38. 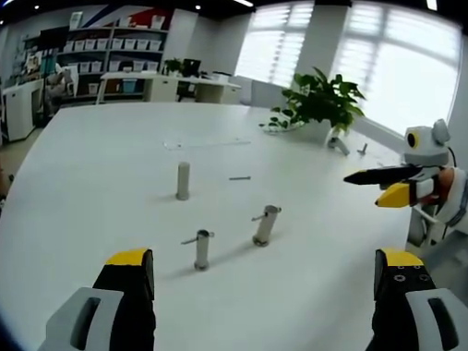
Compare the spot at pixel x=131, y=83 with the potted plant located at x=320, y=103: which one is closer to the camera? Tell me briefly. The potted plant located at x=320, y=103, it seems.
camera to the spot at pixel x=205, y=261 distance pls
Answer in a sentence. It's about 22 centimeters away.
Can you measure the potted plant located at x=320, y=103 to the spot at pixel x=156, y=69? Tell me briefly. Best guess: 472 centimeters.
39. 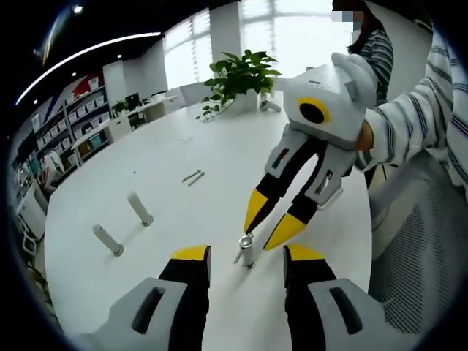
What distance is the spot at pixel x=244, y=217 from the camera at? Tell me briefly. Maybe 25 centimeters.
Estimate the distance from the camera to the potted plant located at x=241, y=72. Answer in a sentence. Its depth is about 62 centimeters.
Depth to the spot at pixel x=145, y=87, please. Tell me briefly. 366 centimeters or so.
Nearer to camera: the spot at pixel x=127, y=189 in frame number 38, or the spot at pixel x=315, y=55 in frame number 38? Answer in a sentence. The spot at pixel x=127, y=189 in frame number 38 is nearer.
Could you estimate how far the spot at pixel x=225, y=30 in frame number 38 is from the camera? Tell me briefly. Approximately 415 centimeters.
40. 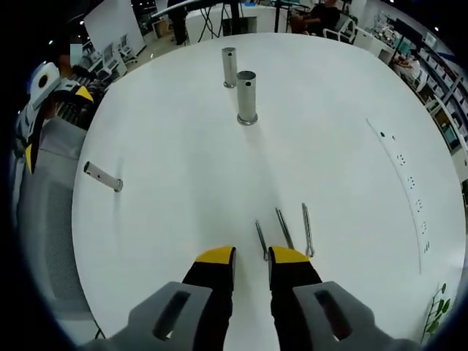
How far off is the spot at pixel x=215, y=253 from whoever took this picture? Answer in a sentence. I'd estimate 10 centimeters.
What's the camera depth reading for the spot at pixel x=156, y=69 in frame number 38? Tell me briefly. Around 412 centimeters.
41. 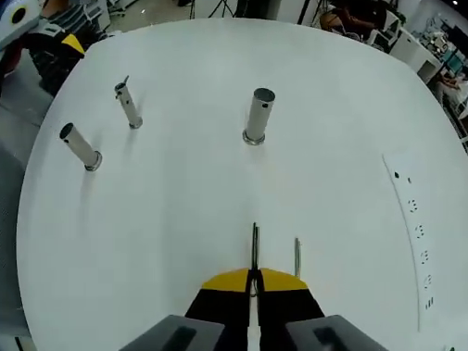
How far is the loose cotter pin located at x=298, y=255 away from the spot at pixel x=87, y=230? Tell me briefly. Roughly 22 centimeters in a straight line.
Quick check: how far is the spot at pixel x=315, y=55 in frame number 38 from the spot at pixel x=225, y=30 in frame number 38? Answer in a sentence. It's about 315 centimeters.
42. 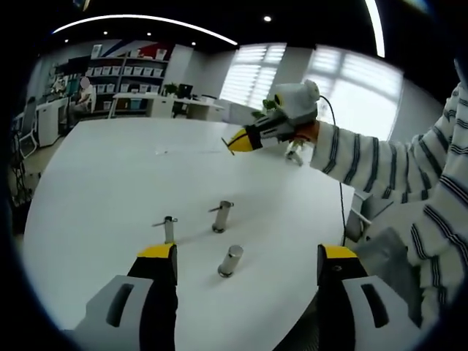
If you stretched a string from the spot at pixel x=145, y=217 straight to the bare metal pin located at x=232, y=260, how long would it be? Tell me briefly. Roughly 18 centimeters in a straight line.
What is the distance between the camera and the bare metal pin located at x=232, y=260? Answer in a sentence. It's roughly 18 centimeters from the lens.
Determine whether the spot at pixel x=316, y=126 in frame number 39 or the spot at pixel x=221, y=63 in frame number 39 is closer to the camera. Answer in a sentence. That would be the spot at pixel x=316, y=126 in frame number 39.
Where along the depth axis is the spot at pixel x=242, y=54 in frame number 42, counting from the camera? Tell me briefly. 322 centimeters.
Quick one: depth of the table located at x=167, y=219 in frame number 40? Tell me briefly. Close to 14 centimeters.
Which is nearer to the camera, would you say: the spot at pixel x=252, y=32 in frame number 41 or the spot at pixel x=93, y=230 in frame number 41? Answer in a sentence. It's the spot at pixel x=93, y=230 in frame number 41.
